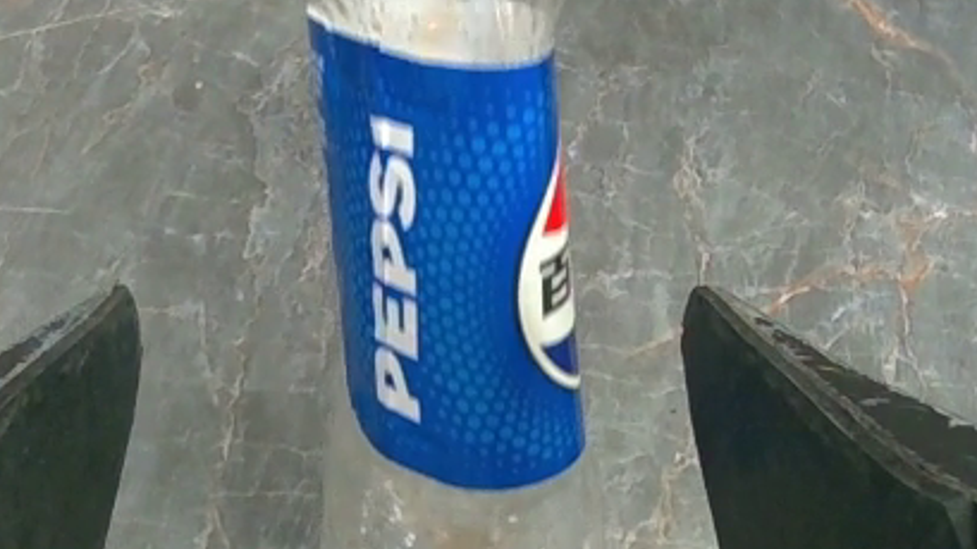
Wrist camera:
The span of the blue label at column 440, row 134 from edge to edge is 0.037 m.
